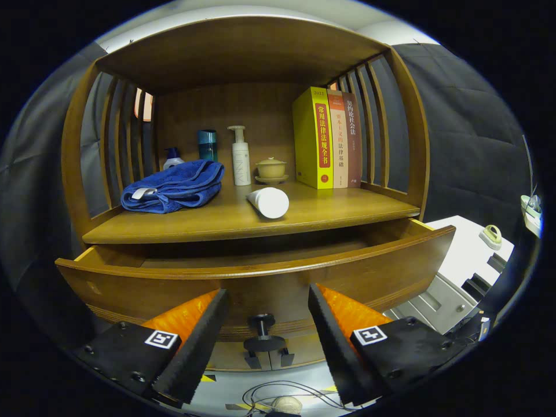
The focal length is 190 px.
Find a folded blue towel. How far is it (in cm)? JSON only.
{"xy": [174, 186], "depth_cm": 29.2}
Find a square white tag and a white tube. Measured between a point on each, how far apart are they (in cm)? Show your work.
Square white tag: at (162, 339), depth ≈ 6.1 cm
White tube: at (269, 202), depth ≈ 22.8 cm
Difference across the image ≈ 10.1 cm
Depth difference = 22.8 - 6.1 = 16.7 cm
Distance = sqrt(difference across the image^2 + depth difference^2) = sqrt(10.1^2 + 16.7^2) = 19.5 cm
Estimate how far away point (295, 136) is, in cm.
50.9
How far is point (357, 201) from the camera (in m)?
0.303
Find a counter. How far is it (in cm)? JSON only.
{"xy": [342, 211], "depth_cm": 25.8}
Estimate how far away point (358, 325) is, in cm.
8.0
